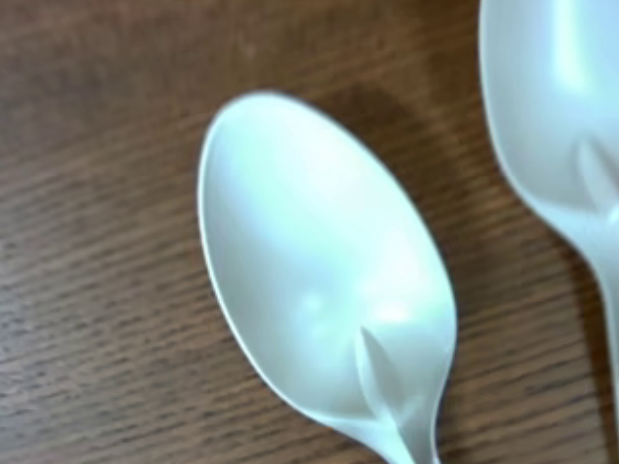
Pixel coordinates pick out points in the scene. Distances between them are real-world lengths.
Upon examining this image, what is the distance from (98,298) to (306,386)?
4.3 centimetres

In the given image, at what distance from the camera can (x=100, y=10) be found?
0.12 metres

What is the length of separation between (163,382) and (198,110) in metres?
0.05

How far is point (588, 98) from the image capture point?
0.11 metres

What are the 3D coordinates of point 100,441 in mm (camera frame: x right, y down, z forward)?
(-40, 41, 126)

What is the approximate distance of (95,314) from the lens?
124mm

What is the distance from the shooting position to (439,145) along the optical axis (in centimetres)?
11.5

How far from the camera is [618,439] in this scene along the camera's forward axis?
0.12 m

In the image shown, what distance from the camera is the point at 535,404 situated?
11.7cm

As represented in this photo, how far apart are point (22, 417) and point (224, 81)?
0.07m

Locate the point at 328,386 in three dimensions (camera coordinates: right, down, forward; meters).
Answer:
(0.004, 0.028, 0.113)

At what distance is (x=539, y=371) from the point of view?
11.7cm

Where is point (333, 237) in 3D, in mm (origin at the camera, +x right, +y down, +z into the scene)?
(5, 1, 110)

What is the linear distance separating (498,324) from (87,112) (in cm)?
8.5

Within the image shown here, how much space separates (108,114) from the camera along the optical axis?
0.396 ft

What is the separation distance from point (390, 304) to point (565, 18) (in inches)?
2.26

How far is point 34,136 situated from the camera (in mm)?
122

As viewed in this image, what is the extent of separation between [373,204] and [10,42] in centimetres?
7.0
